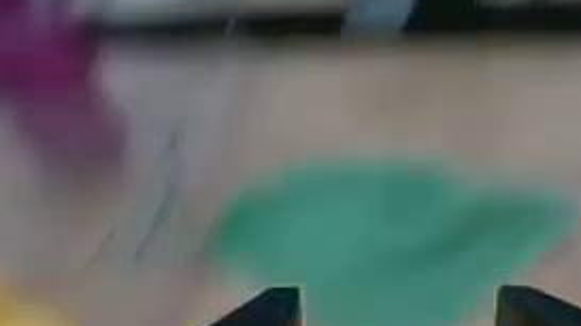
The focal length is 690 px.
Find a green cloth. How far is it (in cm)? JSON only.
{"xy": [399, 241], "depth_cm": 44.2}
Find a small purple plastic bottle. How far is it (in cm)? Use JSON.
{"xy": [35, 43], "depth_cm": 46.4}
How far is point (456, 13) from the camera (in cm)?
63.4
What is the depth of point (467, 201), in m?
0.462
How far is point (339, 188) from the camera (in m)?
0.484
